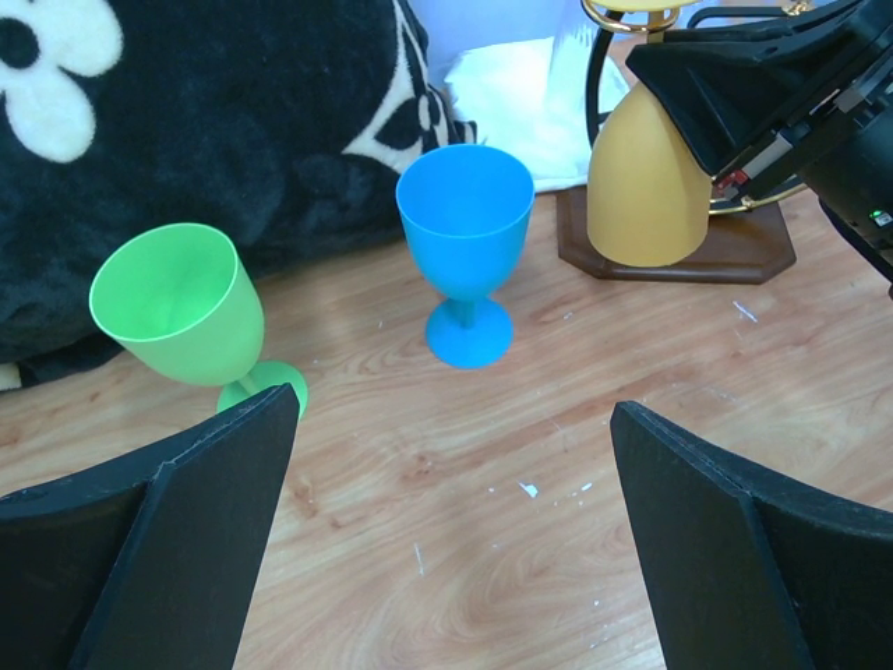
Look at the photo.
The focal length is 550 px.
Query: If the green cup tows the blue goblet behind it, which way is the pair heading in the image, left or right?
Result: Left.
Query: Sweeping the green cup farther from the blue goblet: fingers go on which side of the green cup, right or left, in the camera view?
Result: Right.
